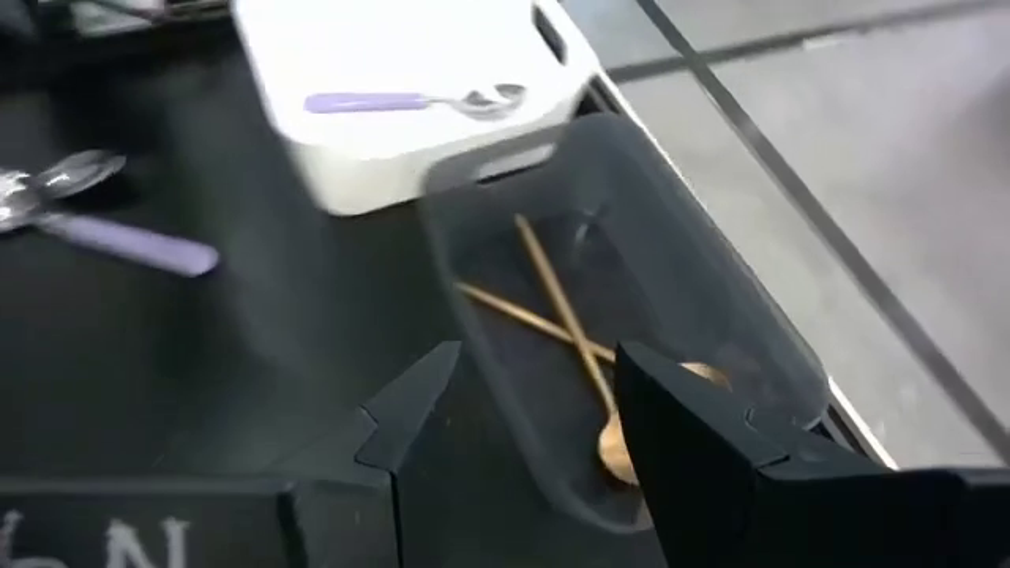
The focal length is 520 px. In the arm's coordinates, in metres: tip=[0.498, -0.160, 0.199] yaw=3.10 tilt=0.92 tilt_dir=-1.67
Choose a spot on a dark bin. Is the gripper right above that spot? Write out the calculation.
Dark bin: pixel (695, 300)
Where the gripper would land: (490, 506)
Gap right in the picture ≈ 0.124 m
Gap up in the picture ≈ 0.117 m
Picture right, in the arm's axes = (cos(yaw), sin(yaw)) = (cos(3.10), sin(3.10)) = (-0.999, 0.042)
Picture up, in the arm's axes = (-sin(yaw), cos(yaw)) = (-0.042, -0.999)
Move = gap right · picture right + gap up · picture up = 0.124 · (-0.999, 0.042) + 0.117 · (-0.042, -0.999) = (-0.129, -0.112) m
New position = tip + move = (0.498, -0.160) + (-0.129, -0.112) = (0.369, -0.272) m
Distance to move = √((-0.129)² + (-0.112)²) = 0.171 m
Lined up (within 0.02 m)? 0.171 ≥ 0.02, so no
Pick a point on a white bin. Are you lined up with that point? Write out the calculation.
White bin: pixel (396, 150)
Where the gripper would land: (490, 506)
Gap right in the picture ≈ -0.064 m
Gap up in the picture ≈ 0.185 m
Picture right, in the arm's axes = (cos(yaw), sin(yaw)) = (cos(3.10), sin(3.10)) = (-0.999, 0.042)
Picture up, in the arm's axes = (-sin(yaw), cos(yaw)) = (-0.042, -0.999)
Move = gap right · picture right + gap up · picture up = -0.064 · (-0.999, 0.042) + 0.185 · (-0.042, -0.999) = (0.056, -0.188) m
New position = tip + move = (0.498, -0.160) + (0.056, -0.188) = (0.554, -0.348) m
Distance to move = √(0.056² + (-0.188)²) = 0.196 m
Lined up (within 0.02 m)? 0.196 ≥ 0.02, so no
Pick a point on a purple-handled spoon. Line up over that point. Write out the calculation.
Purple-handled spoon: pixel (414, 101)
Where the gripper would land: (490, 506)
Gap right in the picture ≈ -0.065 m
Gap up in the picture ≈ 0.277 m
Picture right, in the arm's axes = (cos(yaw), sin(yaw)) = (cos(3.10), sin(3.10)) = (-0.999, 0.042)
Picture up, in the arm's axes = (-sin(yaw), cos(yaw)) = (-0.042, -0.999)
Move = gap right · picture right + gap up · picture up = -0.065 · (-0.999, 0.042) + 0.277 · (-0.042, -0.999) = (0.053, -0.279) m
New position = tip + move = (0.498, -0.160) + (0.053, -0.279) = (0.551, -0.439) m
Distance to move = √(0.053² + (-0.279)²) = 0.284 m
Lined up before moving (within 0.02 m)? 0.284 ≥ 0.02, so no
